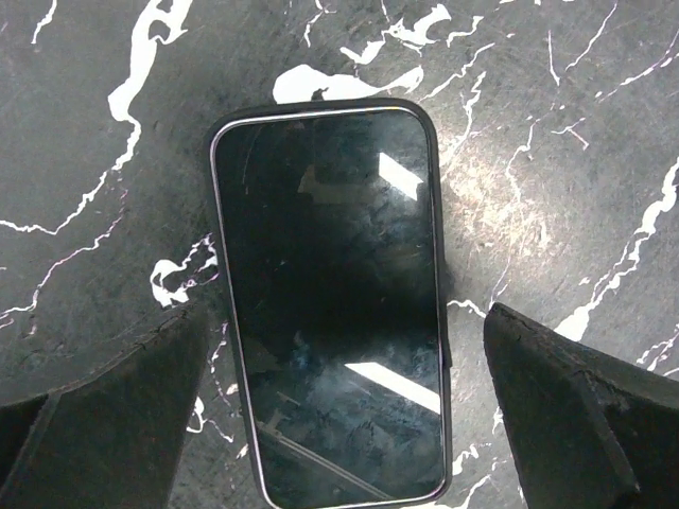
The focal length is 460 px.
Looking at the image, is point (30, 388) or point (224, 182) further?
point (224, 182)

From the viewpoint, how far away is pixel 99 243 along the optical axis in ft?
0.54

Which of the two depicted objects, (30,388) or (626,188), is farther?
(626,188)

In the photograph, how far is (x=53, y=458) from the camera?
7.3 cm

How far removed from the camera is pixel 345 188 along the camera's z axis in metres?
0.15

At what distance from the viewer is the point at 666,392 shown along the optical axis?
76 mm

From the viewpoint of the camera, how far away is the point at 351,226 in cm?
15.0

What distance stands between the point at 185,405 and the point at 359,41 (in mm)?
123

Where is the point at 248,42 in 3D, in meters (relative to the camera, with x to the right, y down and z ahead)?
(-0.029, -0.068, 0.148)

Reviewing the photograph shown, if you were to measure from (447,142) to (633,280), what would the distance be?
0.290 feet

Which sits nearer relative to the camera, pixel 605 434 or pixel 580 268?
pixel 605 434

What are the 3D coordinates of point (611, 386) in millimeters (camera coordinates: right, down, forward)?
(49, 24, 79)

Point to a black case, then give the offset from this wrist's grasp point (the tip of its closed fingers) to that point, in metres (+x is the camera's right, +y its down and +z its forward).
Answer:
(330, 308), offset (-0.005, -0.001, 0.006)

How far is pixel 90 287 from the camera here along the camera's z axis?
0.549ft

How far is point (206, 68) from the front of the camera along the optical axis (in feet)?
0.49

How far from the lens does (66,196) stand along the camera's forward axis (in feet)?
0.52

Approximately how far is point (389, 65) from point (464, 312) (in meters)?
0.09
